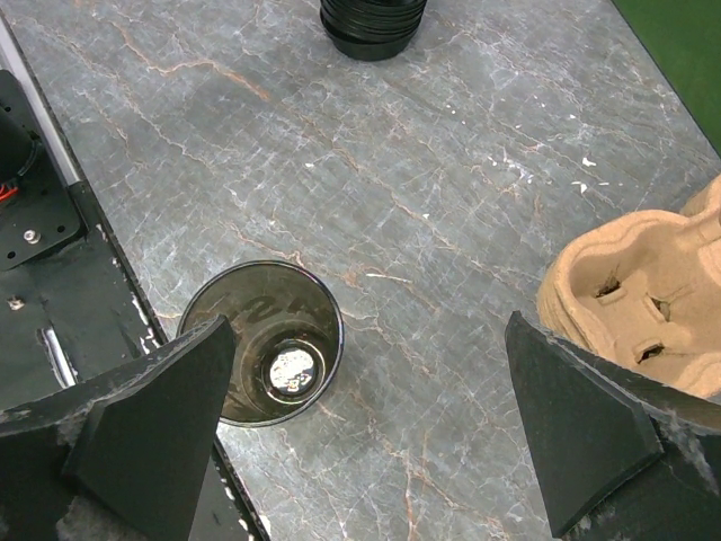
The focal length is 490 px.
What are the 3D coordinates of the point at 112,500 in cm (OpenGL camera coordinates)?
(-4.2, -3.9, -8.2)

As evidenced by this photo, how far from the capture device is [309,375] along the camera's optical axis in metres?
0.340

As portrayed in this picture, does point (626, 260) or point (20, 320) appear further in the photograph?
point (20, 320)

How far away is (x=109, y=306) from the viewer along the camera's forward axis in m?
0.368

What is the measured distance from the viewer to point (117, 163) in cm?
41.8

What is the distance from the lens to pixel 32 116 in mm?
432

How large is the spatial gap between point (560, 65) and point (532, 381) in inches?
15.61

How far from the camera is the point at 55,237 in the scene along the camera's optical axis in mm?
382

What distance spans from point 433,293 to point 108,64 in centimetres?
37.2

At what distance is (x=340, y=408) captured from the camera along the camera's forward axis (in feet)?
1.088

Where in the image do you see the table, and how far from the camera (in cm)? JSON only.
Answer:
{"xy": [366, 327], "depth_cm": 35.2}

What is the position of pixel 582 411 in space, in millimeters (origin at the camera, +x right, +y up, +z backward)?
(44, -28, -95)

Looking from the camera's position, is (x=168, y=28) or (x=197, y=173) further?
(x=168, y=28)

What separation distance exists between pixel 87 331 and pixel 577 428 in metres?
0.359

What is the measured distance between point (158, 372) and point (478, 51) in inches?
17.06

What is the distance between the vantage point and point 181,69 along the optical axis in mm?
453

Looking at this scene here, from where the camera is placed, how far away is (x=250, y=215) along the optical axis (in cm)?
39.1

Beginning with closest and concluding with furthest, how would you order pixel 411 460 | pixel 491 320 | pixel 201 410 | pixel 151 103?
pixel 201 410 → pixel 411 460 → pixel 491 320 → pixel 151 103
